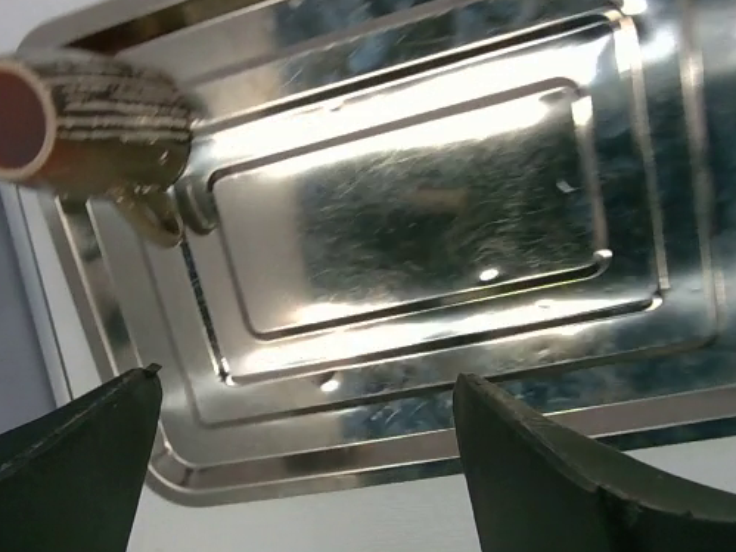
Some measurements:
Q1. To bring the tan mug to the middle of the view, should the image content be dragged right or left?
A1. right

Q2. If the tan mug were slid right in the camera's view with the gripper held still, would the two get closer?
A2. yes

